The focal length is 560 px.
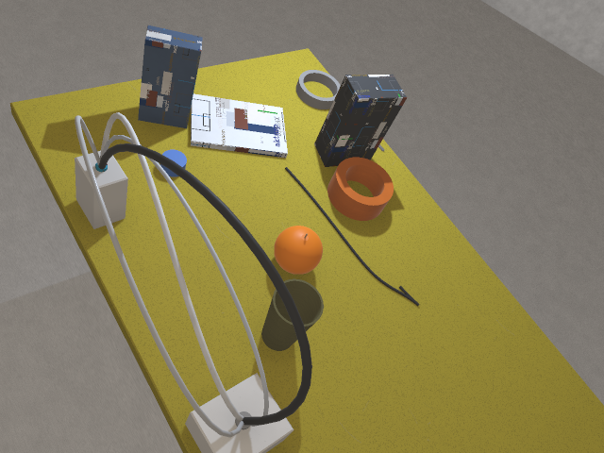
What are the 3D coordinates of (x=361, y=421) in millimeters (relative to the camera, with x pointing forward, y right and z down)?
(802, 86, 281)

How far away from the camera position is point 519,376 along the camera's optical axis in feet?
3.05

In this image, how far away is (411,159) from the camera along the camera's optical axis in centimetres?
253.0

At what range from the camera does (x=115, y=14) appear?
2501 mm

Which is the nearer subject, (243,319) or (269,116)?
(243,319)

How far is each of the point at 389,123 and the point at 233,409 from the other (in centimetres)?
59.1

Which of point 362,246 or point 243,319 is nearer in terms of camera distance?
point 243,319

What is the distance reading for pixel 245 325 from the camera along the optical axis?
0.65 m

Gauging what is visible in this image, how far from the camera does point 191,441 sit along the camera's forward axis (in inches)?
28.29

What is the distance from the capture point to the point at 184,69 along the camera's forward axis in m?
0.91

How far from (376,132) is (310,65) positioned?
0.993ft

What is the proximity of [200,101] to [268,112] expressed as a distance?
0.13 m

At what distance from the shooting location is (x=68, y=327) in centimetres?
164.5

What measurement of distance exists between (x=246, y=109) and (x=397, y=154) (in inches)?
60.75

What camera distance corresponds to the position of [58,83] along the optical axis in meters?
2.17

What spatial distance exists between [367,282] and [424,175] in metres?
1.64

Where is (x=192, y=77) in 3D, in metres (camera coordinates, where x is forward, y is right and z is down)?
(0.930, -0.182, -0.249)

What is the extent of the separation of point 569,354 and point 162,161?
204.0cm

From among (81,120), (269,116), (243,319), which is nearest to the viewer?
(243,319)

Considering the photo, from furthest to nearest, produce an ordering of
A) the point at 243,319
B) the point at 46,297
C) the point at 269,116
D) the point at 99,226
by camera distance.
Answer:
the point at 46,297 → the point at 269,116 → the point at 99,226 → the point at 243,319

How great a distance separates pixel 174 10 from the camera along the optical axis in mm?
2639

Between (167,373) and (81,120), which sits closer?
(81,120)

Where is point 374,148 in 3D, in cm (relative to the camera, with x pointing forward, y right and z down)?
(107.8, 14.0, -15.1)
